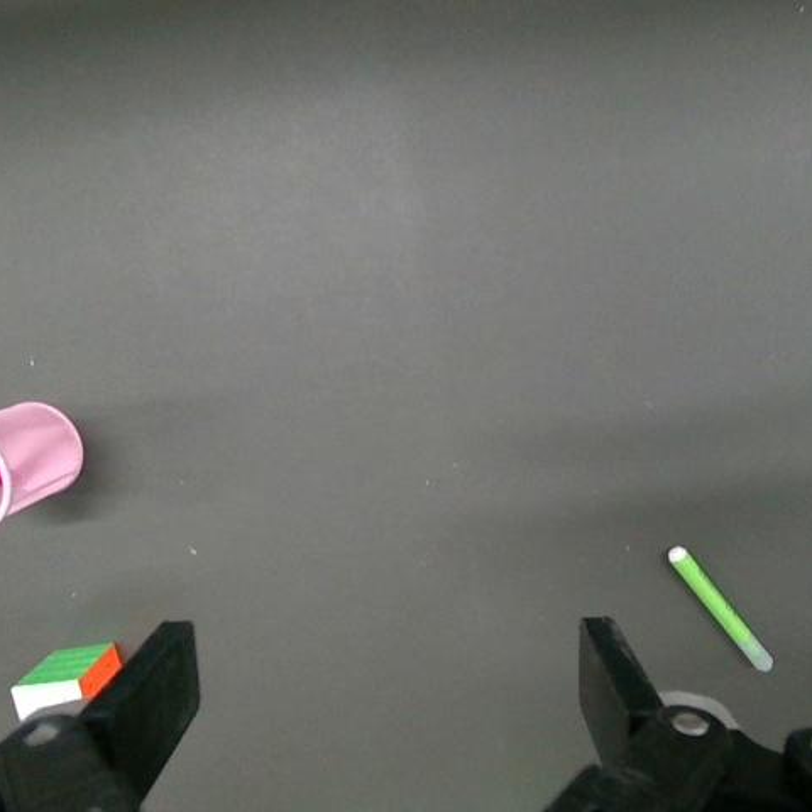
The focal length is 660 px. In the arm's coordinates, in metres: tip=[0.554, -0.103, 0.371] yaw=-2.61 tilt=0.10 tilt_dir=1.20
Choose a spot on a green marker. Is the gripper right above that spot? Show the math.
Green marker: at (684, 562)
Where the gripper would land: (454, 421)
Error right in the image ≈ 0.183 m
Error up in the image ≈ -0.115 m
Image right, in the arm's axes = (cos(yaw), sin(yaw)) = (cos(-2.61), sin(-2.61)) = (-0.862, -0.507)
Image up, in the arm's axes = (-sin(yaw), cos(yaw)) = (0.507, -0.862)
Move = error right × image right + error up × image up = 0.183 × (-0.862, -0.507) + (-0.115) × (0.507, -0.862) = (-0.216, 0.006) m
Target = tip + move = (0.554, -0.103) + (-0.216, 0.006) = (0.338, -0.097) m
Distance to move = √((-0.216)² + 0.006²) = 0.216 m
Lined up (within 0.02 m)? 0.216 ≥ 0.02, so no
